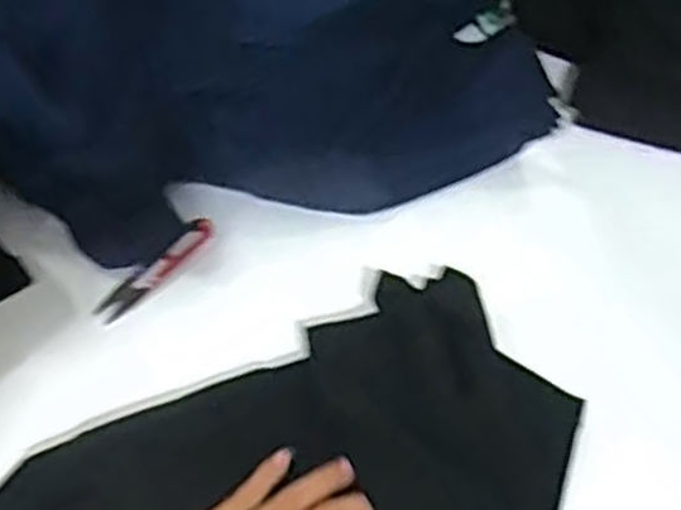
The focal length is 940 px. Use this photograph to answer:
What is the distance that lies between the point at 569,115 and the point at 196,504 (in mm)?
483

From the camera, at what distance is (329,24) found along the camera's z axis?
800 mm

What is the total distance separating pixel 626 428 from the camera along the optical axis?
2.172 ft

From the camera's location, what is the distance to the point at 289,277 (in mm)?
743

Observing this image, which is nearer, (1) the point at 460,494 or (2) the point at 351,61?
(1) the point at 460,494

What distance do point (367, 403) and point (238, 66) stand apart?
0.31 meters

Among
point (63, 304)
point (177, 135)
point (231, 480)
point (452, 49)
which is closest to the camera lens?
point (231, 480)

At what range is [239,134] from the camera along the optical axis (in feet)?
2.65

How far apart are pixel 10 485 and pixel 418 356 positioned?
29.0cm

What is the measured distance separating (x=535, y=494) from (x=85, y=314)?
359mm

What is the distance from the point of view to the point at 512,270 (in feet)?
2.44

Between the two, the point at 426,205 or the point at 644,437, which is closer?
the point at 644,437

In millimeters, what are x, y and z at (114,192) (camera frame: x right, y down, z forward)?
(-194, -54, 807)

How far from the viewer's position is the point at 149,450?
24.81 inches

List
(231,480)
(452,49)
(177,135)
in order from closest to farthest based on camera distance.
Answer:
(231,480)
(177,135)
(452,49)

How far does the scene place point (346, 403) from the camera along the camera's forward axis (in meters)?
0.66

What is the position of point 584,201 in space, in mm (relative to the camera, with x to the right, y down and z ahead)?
(206, -45, 793)

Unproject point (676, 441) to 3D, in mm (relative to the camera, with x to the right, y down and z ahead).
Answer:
(234, 130, 654)

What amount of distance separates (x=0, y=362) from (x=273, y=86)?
315mm

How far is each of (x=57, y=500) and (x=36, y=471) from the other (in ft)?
0.08

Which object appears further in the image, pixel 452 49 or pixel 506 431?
pixel 452 49

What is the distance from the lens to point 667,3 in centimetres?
94.4

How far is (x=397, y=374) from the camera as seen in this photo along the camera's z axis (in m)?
0.67
